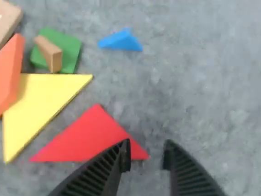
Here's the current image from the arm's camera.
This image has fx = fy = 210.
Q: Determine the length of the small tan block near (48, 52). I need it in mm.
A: about 32 mm
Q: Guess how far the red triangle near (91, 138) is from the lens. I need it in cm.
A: about 17.4 cm
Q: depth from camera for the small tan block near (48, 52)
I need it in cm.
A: about 16.1 cm
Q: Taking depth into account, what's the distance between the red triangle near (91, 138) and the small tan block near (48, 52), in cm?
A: about 7.5 cm
